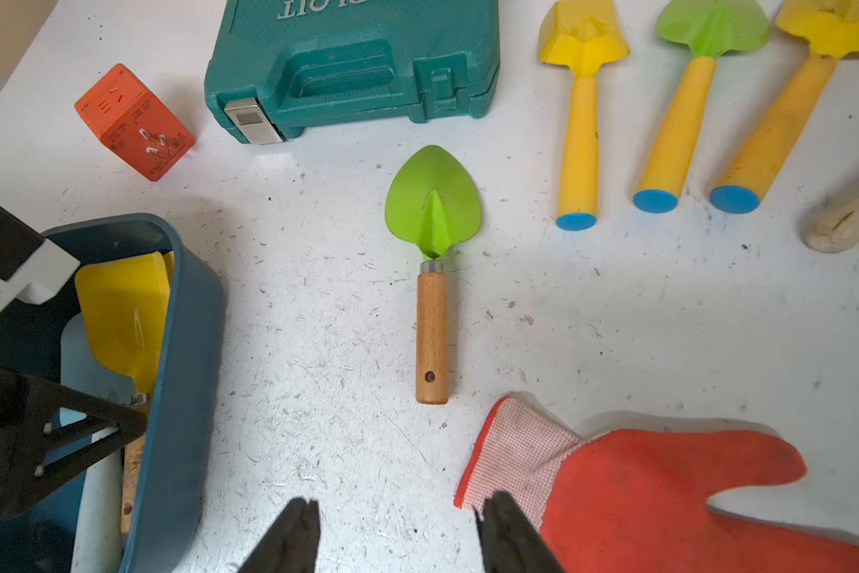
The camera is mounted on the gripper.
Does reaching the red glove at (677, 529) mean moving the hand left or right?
Right.
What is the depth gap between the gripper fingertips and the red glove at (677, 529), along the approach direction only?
5.7 centimeters.
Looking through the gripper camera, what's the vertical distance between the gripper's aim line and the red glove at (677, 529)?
8.5 centimeters down.
